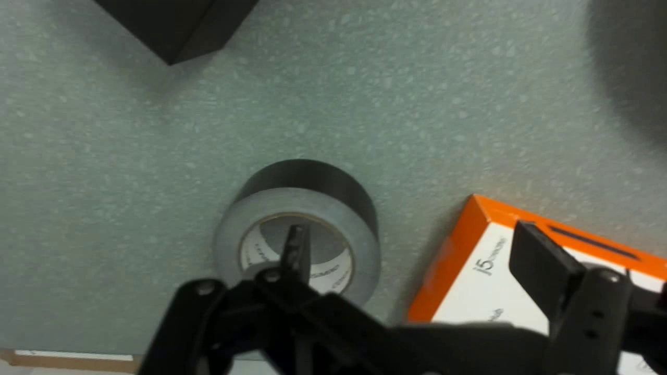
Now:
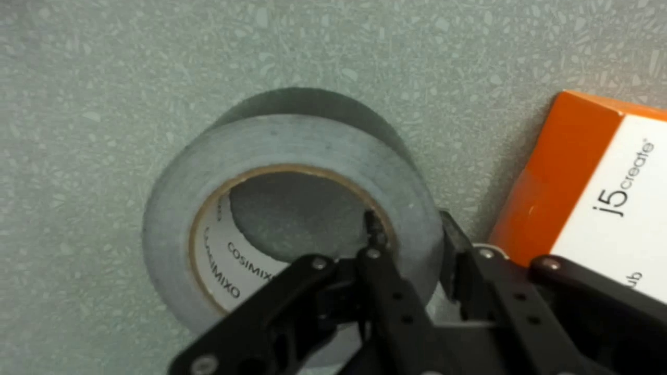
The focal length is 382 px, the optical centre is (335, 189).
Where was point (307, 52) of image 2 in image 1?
[324, 150]
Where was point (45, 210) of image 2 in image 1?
[146, 214]
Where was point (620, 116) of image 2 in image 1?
[488, 221]
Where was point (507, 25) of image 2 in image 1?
[442, 153]
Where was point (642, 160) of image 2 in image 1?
[500, 246]
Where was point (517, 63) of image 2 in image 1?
[448, 175]
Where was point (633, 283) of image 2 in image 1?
[497, 315]
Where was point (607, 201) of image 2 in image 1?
[481, 265]
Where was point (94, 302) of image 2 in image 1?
[162, 276]
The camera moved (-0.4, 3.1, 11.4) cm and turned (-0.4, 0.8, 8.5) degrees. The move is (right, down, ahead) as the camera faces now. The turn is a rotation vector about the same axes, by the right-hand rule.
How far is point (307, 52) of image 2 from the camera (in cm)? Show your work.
Same point in image 1: (324, 150)
Lens distortion: small
With the camera's turn undone = (324, 150) rotated by (0.4, -0.8, -8.5) degrees = (313, 150)
Shift in y = 150 - 52 = 98 px
Pixels from centre = 150 - 189 = -39 px
Depth = (focal length * move down - pixels from centre * move ahead) / shift = (382 * 3.1 - (-39) * 11.4) / 98 = (1184.2 - (-444.6)) / 98 = 1628.8 / 98 = 16.6 cm
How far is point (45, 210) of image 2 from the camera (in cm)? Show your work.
Same point in image 1: (146, 214)
Lens distortion: small
With the camera's turn undone = (146, 214) rotated by (0.4, -0.8, -8.5) degrees = (145, 240)
Shift in x = 145 - 45 = 100 px
Pixels from centre = 145 - 335 = -190 px
Depth = (focal length * move right - pixels from centre * move ahead) / shift = (382 * (-0.4) - (-190) * 11.4) / 100 = (-152.8 - (-2166)) / 100 = 2013.2 / 100 = 20.1 cm
